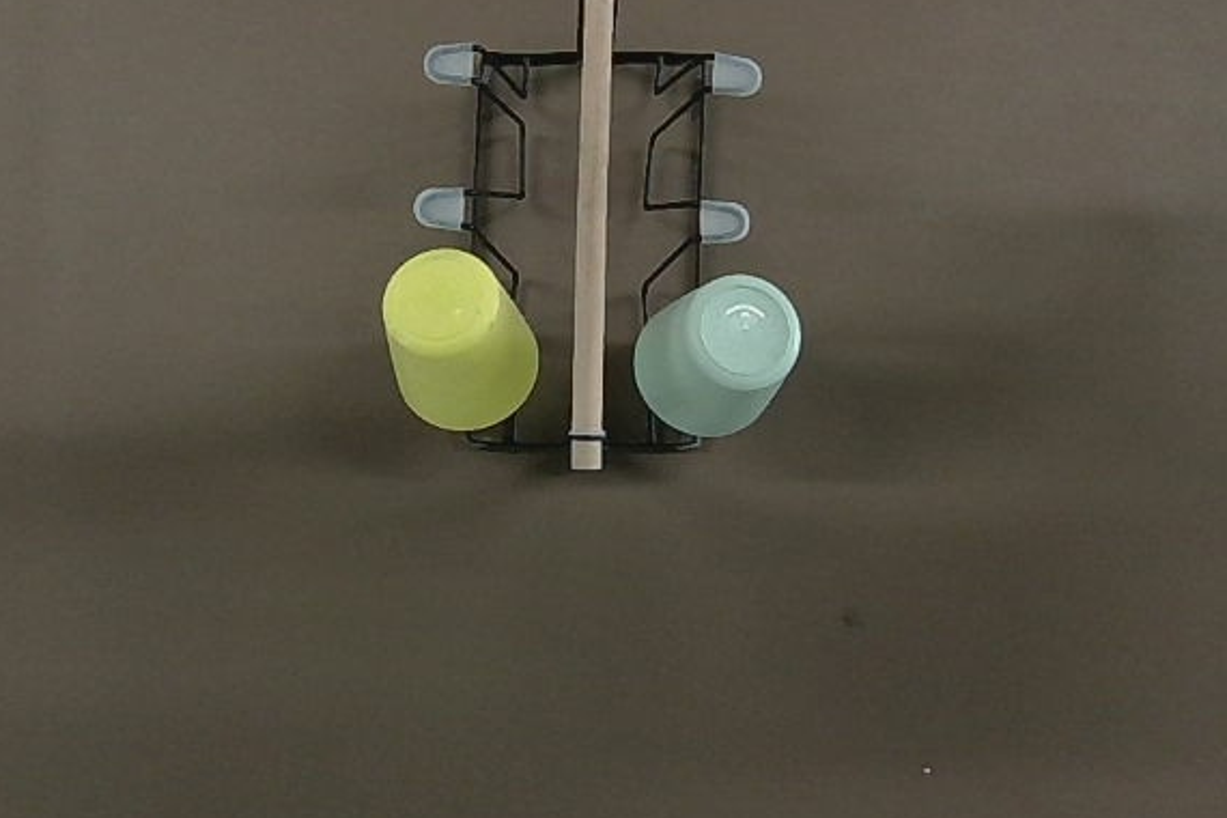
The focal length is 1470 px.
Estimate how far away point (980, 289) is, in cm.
85.2
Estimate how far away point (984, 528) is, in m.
0.842
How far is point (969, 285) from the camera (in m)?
0.851
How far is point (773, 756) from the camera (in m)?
0.824
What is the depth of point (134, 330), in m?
0.851
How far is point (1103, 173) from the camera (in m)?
0.862
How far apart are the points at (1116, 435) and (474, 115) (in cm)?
41.4
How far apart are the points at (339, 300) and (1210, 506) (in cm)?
51.3
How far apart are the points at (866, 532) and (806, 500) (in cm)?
3.9
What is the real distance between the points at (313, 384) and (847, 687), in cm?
34.9
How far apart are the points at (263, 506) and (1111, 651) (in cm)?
48.8
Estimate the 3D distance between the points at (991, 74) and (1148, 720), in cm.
37.8
